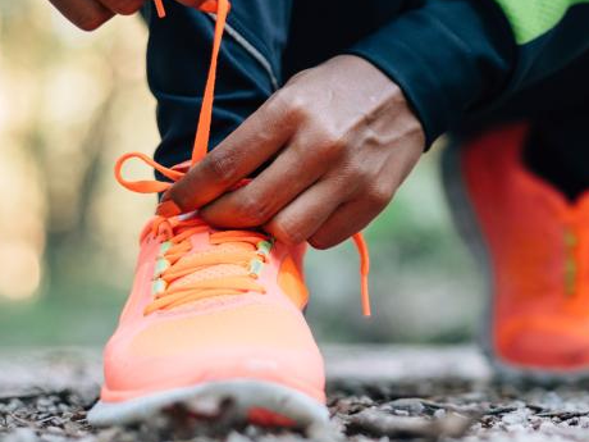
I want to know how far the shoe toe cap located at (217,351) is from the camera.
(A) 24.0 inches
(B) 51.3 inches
A
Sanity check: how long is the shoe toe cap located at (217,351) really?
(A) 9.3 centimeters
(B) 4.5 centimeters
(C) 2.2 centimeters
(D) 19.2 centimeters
A
